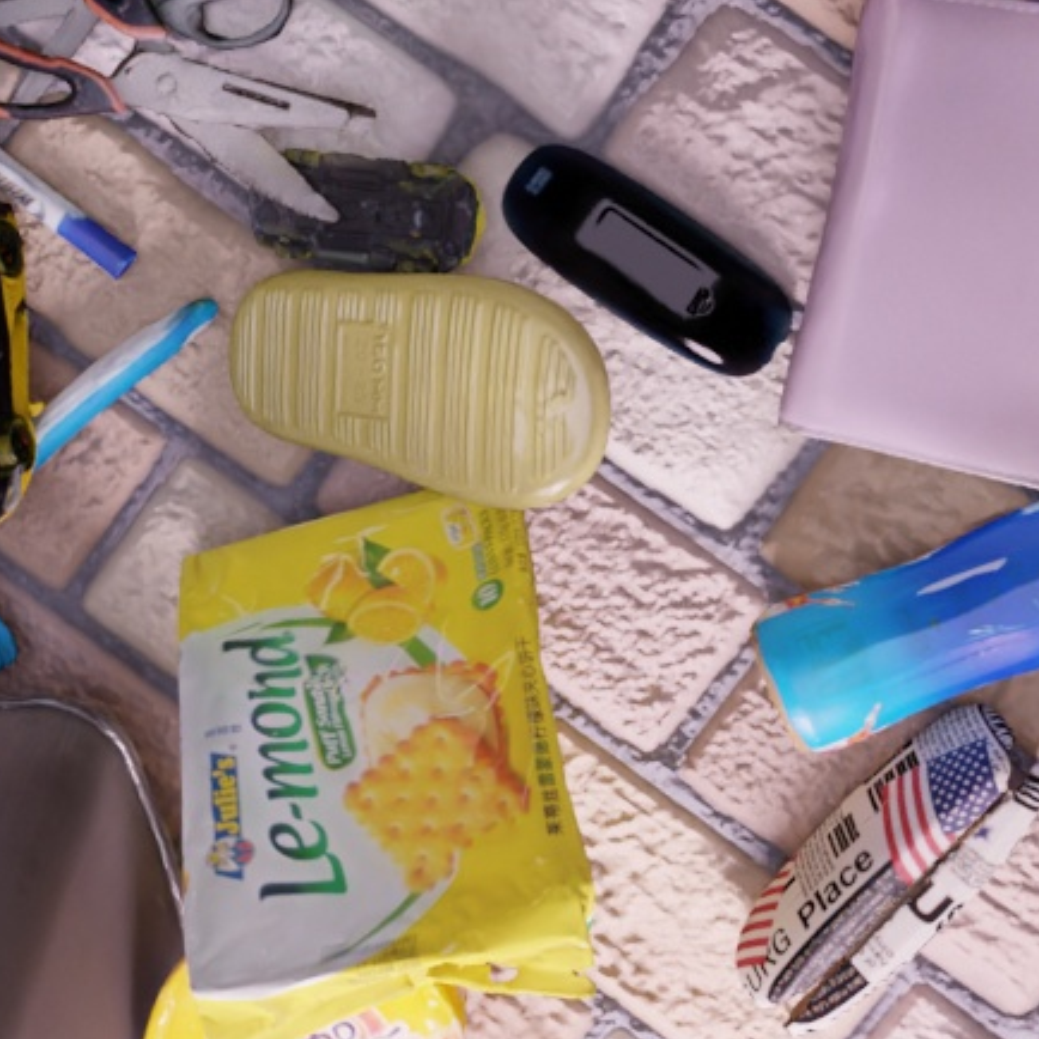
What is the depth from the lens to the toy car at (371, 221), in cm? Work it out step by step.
Edges: (255, 204), (481, 227)
Physical size across the line of sight ≈ 9.8 cm
Apparent size = √((481 − 255)² + (227 − 204)²) = 227 px
Focal length ≈ 2200 px
Depth = focal length × physical size ÷ apparent size = 2200 × 9.8 ÷ 227 = 95.0 cm
